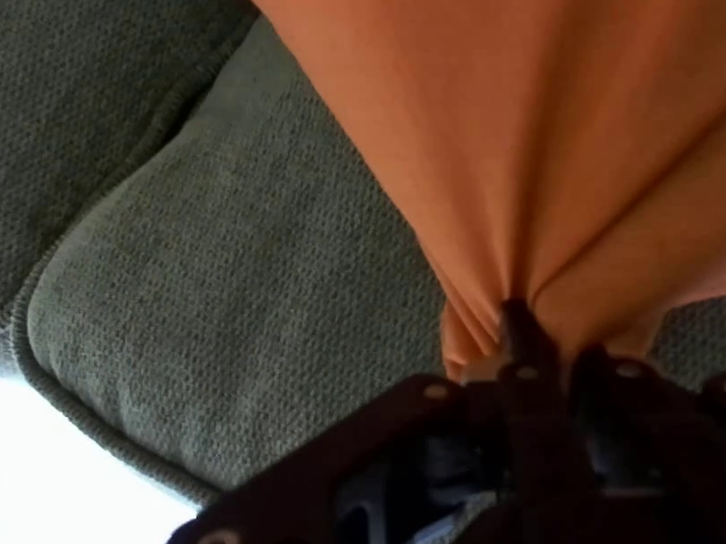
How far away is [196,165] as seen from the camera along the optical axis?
27.6 centimetres

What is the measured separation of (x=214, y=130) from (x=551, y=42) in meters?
0.164

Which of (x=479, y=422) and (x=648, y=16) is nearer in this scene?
(x=479, y=422)

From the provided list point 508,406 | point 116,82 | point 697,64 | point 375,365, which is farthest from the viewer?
point 116,82

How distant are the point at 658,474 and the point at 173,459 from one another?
0.192 m

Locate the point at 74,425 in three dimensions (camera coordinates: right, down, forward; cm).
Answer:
(-11.0, 5.9, 26.5)

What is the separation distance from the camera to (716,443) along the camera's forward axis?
0.306 feet

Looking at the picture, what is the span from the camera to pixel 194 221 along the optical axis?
266 mm

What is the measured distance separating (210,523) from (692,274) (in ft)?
0.382

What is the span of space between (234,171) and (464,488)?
0.180 m

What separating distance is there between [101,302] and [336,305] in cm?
9.8

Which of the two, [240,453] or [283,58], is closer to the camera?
[240,453]

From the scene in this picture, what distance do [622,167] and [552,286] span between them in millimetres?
33

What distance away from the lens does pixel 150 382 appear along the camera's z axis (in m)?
0.254

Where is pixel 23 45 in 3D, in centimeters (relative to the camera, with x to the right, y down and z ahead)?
(-14.6, -9.9, 29.9)

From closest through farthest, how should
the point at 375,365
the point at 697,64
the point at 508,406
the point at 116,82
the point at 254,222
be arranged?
the point at 508,406 < the point at 697,64 < the point at 375,365 < the point at 254,222 < the point at 116,82

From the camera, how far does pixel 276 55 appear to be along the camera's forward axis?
286mm

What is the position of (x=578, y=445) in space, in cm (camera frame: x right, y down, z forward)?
(3.2, 2.6, 9.5)

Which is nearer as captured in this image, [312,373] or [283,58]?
[312,373]

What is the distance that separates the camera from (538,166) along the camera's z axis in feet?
0.516

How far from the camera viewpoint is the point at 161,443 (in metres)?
0.249

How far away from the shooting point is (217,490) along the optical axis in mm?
238

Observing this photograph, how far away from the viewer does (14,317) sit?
290 millimetres
